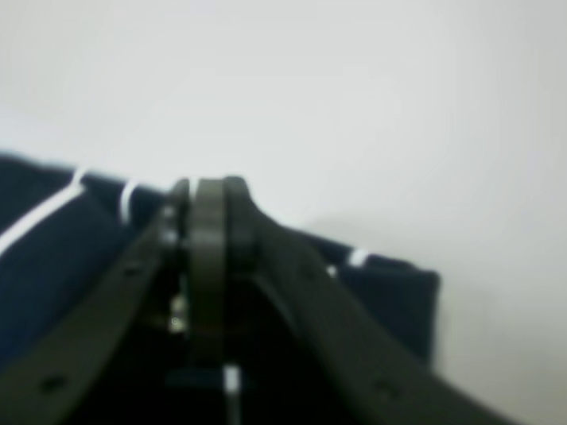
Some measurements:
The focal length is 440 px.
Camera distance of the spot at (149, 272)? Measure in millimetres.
80
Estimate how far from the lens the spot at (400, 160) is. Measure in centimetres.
13.3
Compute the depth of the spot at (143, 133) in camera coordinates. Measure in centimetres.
16.8
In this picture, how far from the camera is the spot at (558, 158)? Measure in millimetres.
121
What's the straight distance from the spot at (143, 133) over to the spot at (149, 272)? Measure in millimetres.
102
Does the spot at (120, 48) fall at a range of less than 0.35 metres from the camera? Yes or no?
yes
